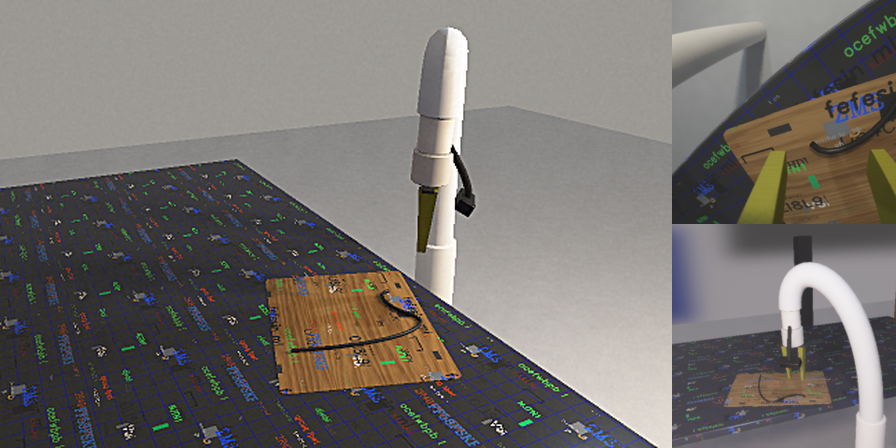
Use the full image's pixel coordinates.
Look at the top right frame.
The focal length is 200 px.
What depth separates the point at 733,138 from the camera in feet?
0.758

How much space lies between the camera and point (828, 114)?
0.664ft

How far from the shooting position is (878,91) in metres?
0.184

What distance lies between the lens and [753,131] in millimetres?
223

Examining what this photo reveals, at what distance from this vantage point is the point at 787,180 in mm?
250

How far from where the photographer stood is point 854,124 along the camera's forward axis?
0.203m

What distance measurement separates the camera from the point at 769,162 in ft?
0.281

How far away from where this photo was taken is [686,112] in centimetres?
108.0
